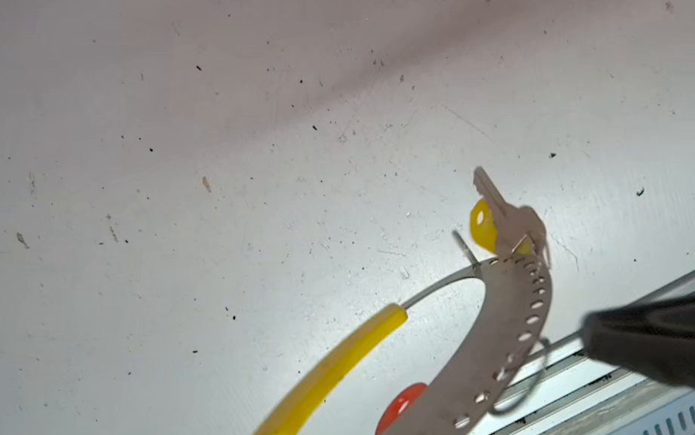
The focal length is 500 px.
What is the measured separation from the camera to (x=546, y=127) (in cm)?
35.0

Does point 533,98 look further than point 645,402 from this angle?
No

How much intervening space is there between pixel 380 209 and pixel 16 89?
0.237m

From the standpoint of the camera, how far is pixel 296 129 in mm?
351

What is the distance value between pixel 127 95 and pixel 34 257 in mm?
119

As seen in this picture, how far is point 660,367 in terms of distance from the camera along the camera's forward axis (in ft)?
0.287

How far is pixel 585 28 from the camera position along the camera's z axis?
339mm

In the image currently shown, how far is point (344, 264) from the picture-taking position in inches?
14.42

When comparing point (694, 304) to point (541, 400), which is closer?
point (694, 304)

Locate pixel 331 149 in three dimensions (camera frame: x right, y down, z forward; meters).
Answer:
(-0.008, -0.042, 0.353)

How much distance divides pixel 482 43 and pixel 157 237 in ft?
0.829

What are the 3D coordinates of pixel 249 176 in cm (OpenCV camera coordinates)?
(-6.3, -2.5, 35.6)

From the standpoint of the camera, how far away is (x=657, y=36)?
1.116 ft

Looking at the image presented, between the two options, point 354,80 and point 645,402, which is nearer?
point 354,80

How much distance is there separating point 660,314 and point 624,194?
0.976ft

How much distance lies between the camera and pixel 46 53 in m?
0.344

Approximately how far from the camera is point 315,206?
14.15 inches
